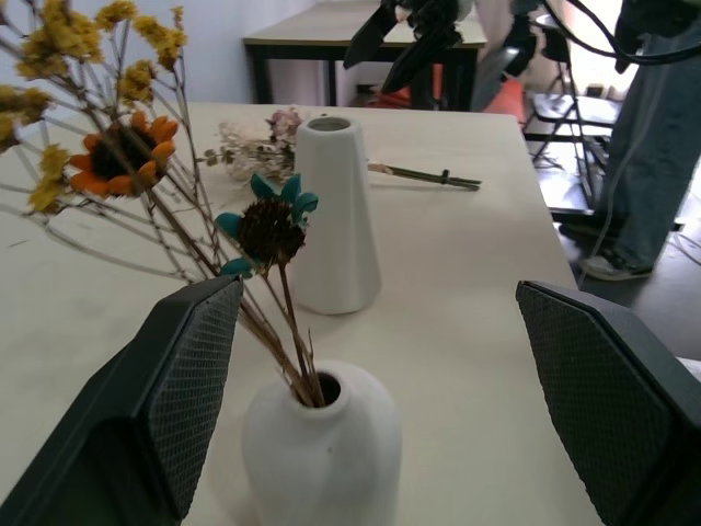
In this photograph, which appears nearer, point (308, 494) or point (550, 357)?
point (550, 357)

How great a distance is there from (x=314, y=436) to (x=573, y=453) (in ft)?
0.38

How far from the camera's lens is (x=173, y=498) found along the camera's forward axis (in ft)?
0.22

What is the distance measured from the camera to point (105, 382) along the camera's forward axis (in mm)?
61

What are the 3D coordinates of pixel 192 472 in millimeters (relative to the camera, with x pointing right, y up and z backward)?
(-27, -35, -74)

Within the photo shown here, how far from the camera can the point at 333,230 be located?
317 millimetres

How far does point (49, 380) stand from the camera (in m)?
0.31

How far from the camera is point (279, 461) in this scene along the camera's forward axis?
0.18 metres

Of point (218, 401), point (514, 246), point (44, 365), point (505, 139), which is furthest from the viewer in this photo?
point (505, 139)

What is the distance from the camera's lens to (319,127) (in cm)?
31.4

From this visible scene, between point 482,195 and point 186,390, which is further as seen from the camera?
point 482,195

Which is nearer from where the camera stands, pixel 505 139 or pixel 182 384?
pixel 182 384

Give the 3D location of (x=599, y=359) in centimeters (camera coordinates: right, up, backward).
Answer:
(4.2, -1.6, -7.2)

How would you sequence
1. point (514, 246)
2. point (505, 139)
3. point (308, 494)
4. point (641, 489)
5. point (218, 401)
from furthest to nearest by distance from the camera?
point (505, 139)
point (514, 246)
point (308, 494)
point (218, 401)
point (641, 489)

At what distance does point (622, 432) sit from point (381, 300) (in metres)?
0.30

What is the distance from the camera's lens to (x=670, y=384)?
6.1 cm

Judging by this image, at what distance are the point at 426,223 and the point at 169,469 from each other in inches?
16.77

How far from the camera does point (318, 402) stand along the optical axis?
0.19m

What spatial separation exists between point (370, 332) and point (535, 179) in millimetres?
339

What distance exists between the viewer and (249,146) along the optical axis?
0.55m

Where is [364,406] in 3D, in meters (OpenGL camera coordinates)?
(0.006, -0.057, -0.177)

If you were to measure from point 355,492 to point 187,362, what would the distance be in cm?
12.7
